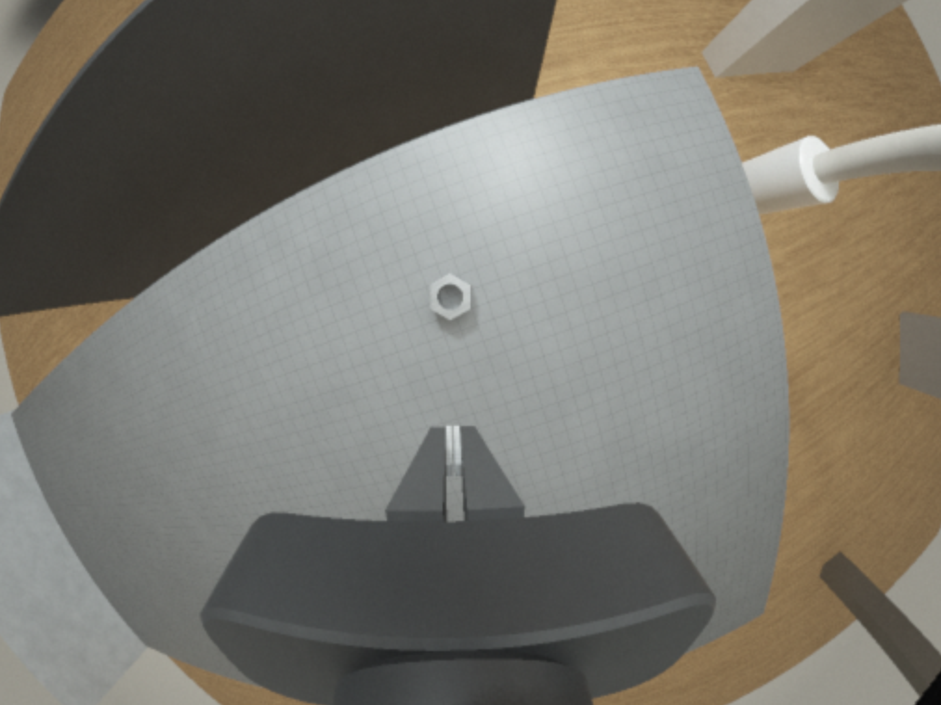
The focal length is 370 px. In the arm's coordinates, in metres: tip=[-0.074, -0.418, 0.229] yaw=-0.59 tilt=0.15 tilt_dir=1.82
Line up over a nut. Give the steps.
Nut: pixel (436, 300)
Where the gripper would land: (476, 334)
Gap right in the picture: about -0.037 m
Gap up in the picture: about 0.037 m
Picture right, in the arm's axes = (cos(yaw), sin(yaw)) = (cos(-0.59), sin(-0.59)) = (0.831, -0.556)
Picture up, in the arm's axes = (-sin(yaw), cos(yaw)) = (0.556, 0.831)
Move = gap right * picture right + gap up * picture up = -0.037 * (0.831, -0.556) + 0.037 * (0.556, 0.831) = (-0.010, 0.051) m
New position = tip + move = (-0.074, -0.418) + (-0.010, 0.051) = (-0.084, -0.367) m
Distance to move = sqrt((-0.010)^2 + 0.051^2) = 0.052 m
Lined up already (within 0.02 m)? 0.052 >= 0.02, so no
